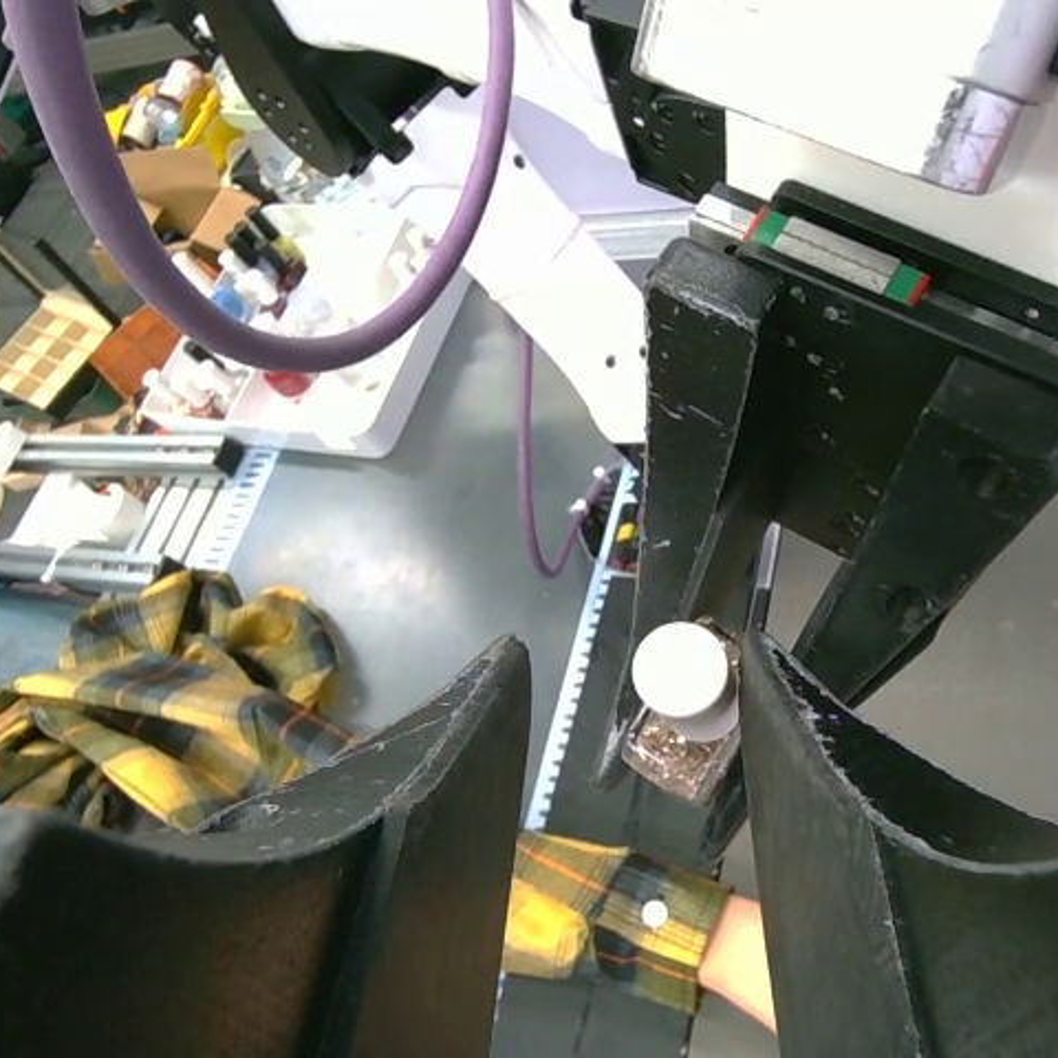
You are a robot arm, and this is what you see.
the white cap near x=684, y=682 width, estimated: 0.015 m.
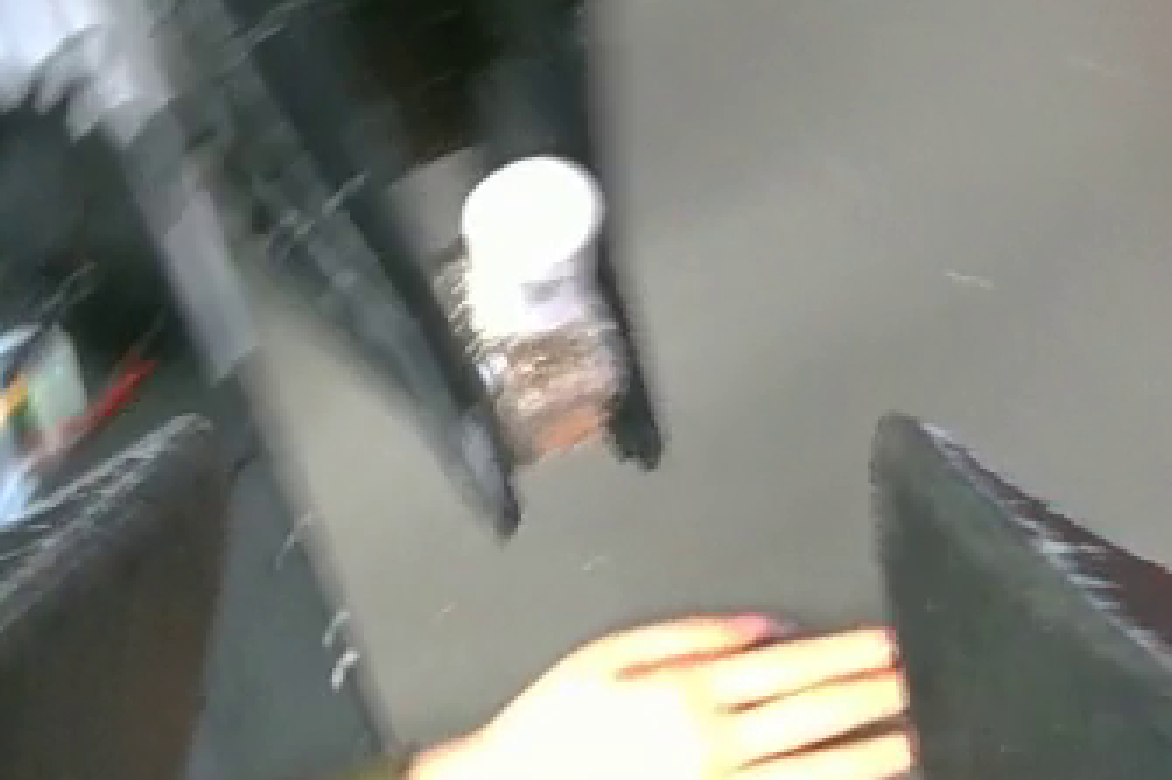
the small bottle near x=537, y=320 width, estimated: 0.022 m.
